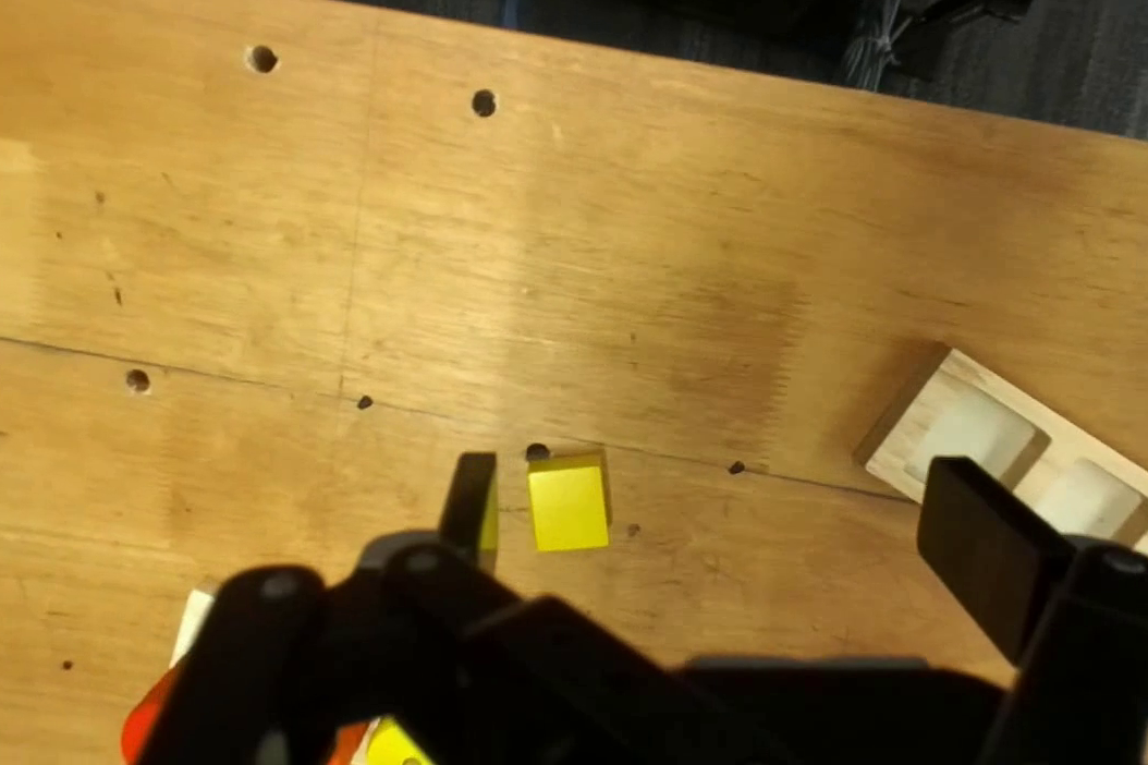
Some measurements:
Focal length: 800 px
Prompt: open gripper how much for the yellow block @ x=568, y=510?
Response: Close to 2.7 cm.

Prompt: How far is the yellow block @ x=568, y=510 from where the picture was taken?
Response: 29.6 cm.

